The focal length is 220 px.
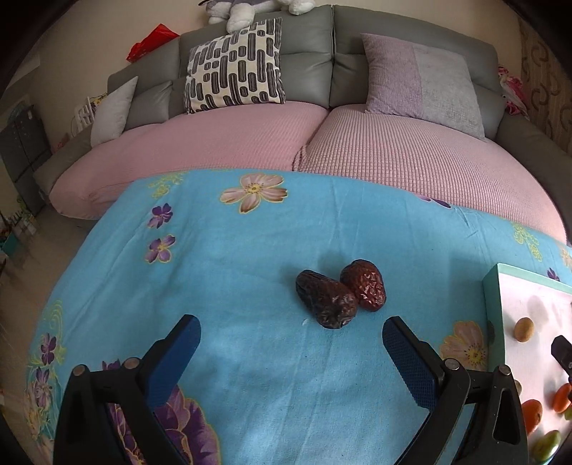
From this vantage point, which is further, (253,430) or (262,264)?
(262,264)

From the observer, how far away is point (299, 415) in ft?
0.403

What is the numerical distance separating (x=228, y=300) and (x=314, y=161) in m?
0.289

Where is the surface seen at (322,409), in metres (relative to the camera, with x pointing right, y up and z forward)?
(0.023, -0.110, 0.124)

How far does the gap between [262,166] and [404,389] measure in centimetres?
38.4

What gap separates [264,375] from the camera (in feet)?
0.473

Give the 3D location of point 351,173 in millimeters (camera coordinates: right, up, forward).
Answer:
(99, 127, 326)

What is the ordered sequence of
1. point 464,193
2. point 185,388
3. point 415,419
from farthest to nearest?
point 464,193
point 185,388
point 415,419

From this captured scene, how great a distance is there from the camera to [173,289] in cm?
19.3

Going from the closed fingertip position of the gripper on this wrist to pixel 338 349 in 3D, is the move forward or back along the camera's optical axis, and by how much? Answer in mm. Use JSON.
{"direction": "forward", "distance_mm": 23}

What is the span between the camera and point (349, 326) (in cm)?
16.4

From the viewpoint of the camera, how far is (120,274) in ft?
0.672

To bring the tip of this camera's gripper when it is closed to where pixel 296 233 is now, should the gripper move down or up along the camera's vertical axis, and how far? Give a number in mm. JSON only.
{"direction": "up", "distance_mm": 54}

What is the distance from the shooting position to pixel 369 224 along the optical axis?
0.744 feet

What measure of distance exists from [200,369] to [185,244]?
0.139 m

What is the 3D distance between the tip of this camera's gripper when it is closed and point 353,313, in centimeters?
5.1

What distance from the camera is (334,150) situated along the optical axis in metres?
0.365

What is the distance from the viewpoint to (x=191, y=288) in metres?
0.194

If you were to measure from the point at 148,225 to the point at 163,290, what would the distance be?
0.116 metres

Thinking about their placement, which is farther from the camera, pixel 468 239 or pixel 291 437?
pixel 468 239

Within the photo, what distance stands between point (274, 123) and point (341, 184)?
0.318 meters

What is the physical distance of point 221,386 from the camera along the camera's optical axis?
0.138 m

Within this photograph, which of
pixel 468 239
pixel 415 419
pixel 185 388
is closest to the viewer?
pixel 415 419

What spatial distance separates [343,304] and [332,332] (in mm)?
31

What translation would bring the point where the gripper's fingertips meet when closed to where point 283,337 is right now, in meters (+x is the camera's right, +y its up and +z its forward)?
(-0.005, -0.031, 0.032)

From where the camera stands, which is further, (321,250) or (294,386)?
(321,250)

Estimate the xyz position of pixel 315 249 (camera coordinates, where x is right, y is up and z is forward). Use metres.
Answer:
(0.025, 0.003, 0.212)
